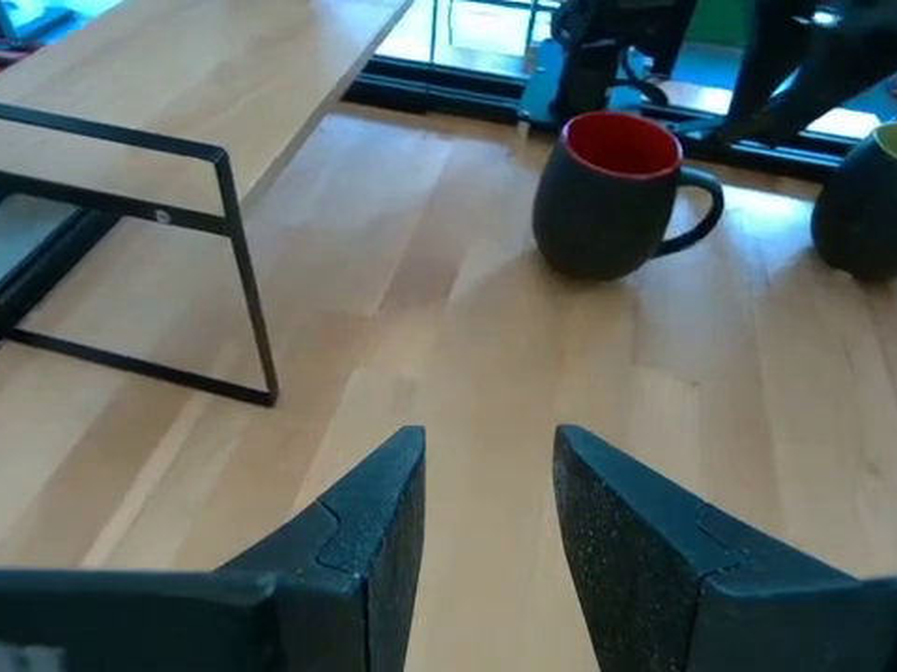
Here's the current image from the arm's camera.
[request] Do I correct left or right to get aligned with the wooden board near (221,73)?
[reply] Left.
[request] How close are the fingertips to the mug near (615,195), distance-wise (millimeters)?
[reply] 349 mm.
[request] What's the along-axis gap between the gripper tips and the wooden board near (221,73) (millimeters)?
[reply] 319 mm.
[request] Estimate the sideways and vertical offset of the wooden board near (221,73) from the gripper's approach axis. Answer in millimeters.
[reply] Left by 144 mm, then up by 85 mm.
